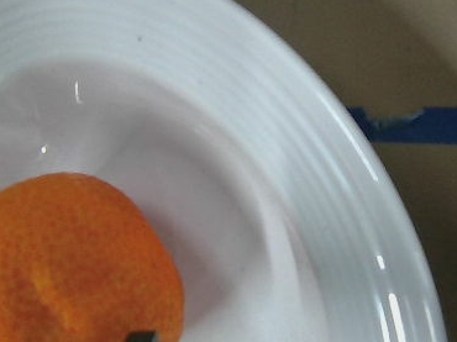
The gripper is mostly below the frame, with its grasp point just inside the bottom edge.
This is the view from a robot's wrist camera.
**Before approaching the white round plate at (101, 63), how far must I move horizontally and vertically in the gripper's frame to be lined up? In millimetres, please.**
left 65 millimetres, up 77 millimetres

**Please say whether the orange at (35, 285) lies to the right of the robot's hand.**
no

